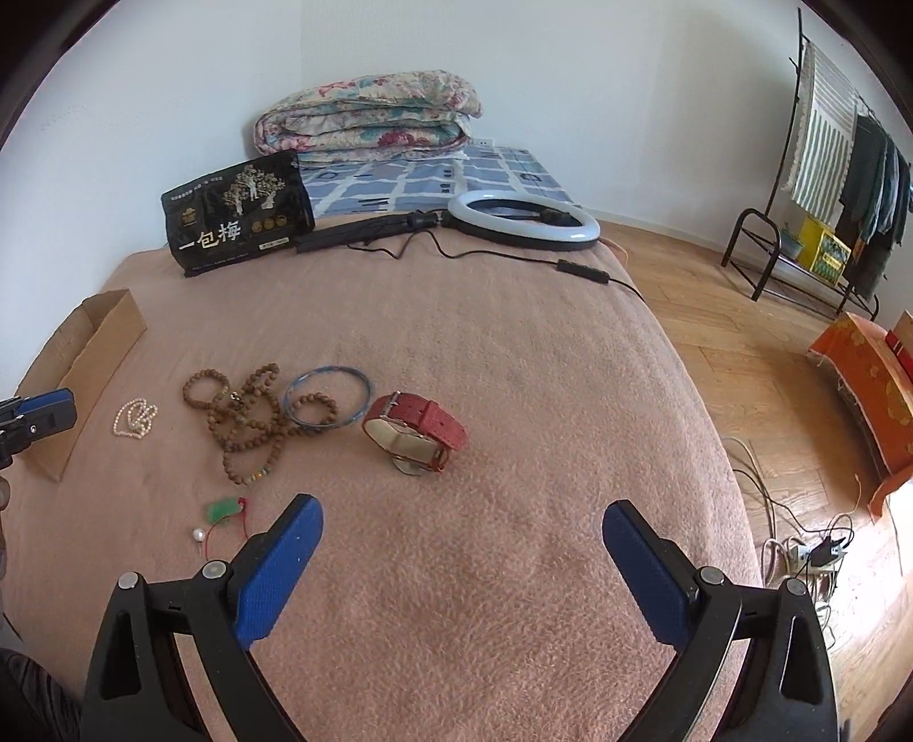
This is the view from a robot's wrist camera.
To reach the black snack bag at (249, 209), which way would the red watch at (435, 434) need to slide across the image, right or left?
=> left
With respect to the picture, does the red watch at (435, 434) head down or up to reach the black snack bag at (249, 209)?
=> up
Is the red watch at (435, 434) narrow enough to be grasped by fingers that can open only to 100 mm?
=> yes
